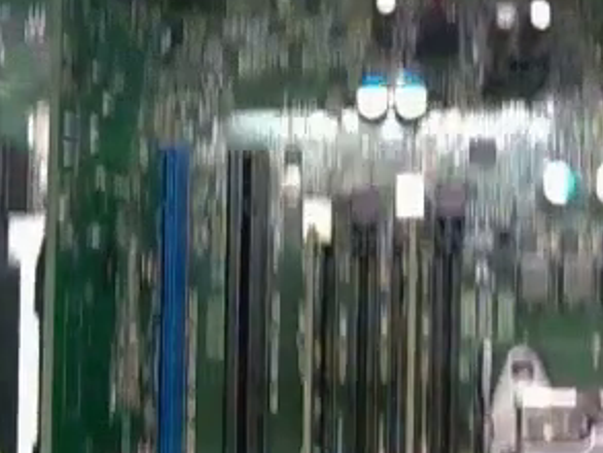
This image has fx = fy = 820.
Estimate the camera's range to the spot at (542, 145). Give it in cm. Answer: About 20.0 cm from the camera.
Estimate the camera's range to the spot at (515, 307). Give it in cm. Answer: About 19.6 cm from the camera.
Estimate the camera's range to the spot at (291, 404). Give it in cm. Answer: About 19.9 cm from the camera.
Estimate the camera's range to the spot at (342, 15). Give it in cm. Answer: About 21.0 cm from the camera.
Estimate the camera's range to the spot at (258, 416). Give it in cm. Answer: About 19.9 cm from the camera.
